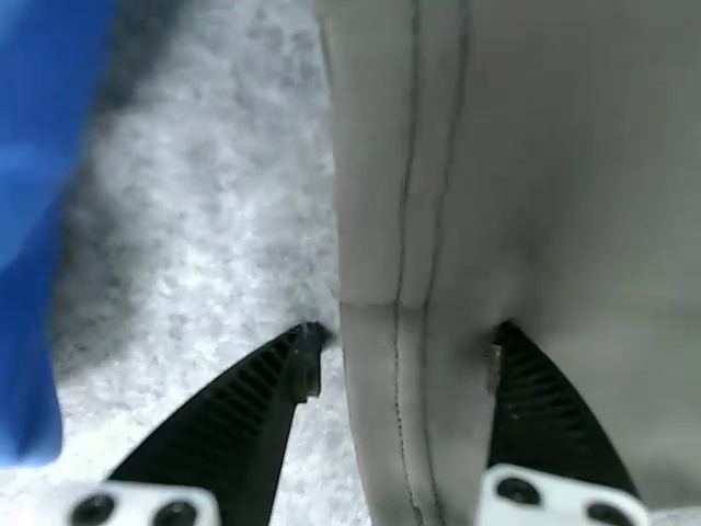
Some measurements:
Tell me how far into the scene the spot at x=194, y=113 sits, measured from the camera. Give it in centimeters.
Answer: 9.0 centimeters.
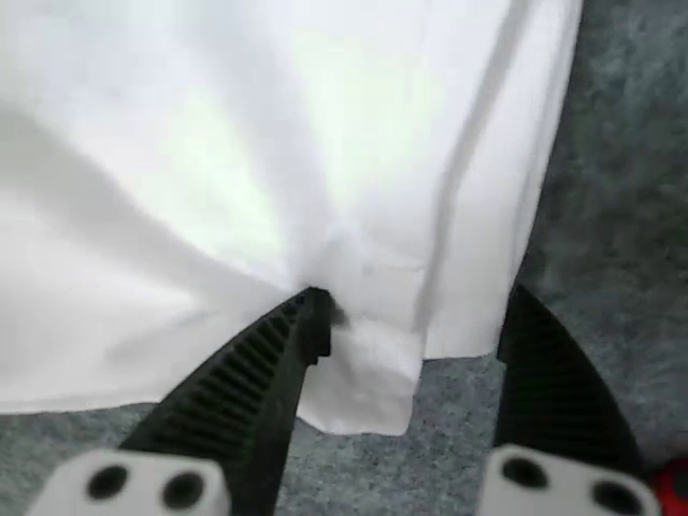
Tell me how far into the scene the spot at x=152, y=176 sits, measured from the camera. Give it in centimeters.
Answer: 12.2 centimeters.
